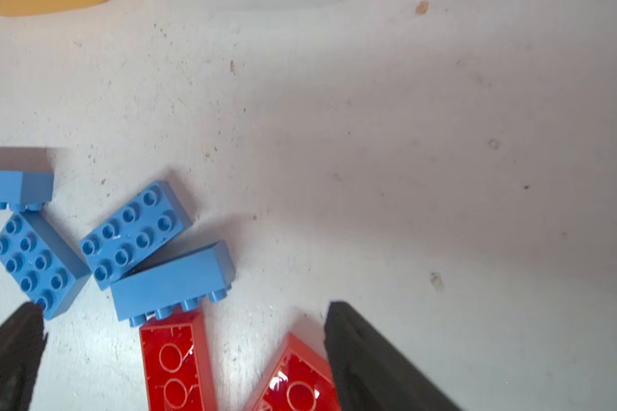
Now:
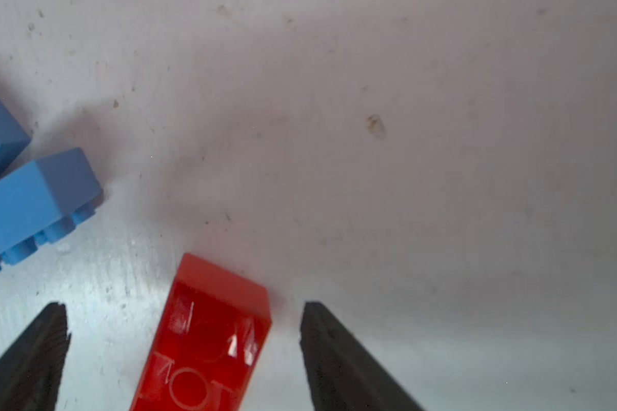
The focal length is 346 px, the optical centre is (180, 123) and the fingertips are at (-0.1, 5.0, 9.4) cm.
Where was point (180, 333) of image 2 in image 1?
[278, 387]
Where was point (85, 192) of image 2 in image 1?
[230, 273]
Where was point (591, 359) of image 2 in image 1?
out of view
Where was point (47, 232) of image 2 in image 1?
[208, 296]
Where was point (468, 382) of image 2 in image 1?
out of view
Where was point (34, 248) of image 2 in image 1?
[196, 303]
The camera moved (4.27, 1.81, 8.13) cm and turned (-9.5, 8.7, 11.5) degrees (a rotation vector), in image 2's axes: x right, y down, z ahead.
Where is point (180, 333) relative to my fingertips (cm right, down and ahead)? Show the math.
In image 1: (278, 387)
Lens distortion: small
Without the rotation = (278, 387) rotated by (9.5, -8.7, -11.5) degrees = (255, 283)
Shift in x = 255 - 180 = 75 px
Pixels from centre = 255 - 180 = 75 px
Depth = (focal length × move right - pixels from centre × move ahead) / shift = (346 × 4.27 - 75 × 8.13) / 75 = (1477.42 - 609.75) / 75 = 867.67 / 75 = 11.6 cm
Right of the camera ≈ 0.0 cm
Down from the camera ≈ 6.6 cm
Offset = (right, down, depth) - fingertips = (0.0, 6.6, 11.6) - (-0.1, 5.0, 9.4) = (0.1, 1.6, 2.2) cm
Is that point where the fingertips would close? no
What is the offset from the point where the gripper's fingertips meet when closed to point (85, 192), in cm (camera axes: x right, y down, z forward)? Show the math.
In image 1: (230, 273)
Lens distortion: small
Without the rotation = (230, 273) rotated by (9.5, -8.7, -11.5) degrees = (197, 201)
Shift in x = 197 - 85 = 112 px
Pixels from centre = 197 - 180 = 17 px
Depth = (focal length × move right - pixels from centre × move ahead) / shift = (346 × 4.27 - 17 × 8.13) / 112 = (1477.42 - 138.21) / 112 = 1339.21 / 112 = 12.0 cm
Right of the camera ≈ -3.3 cm
Down from the camera ≈ 2.2 cm
Offset = (right, down, depth) - fingertips = (-3.3, 2.2, 12.0) - (-0.1, 5.0, 9.4) = (-3.2, -2.8, 2.6) cm
Is that point where the fingertips would close? no
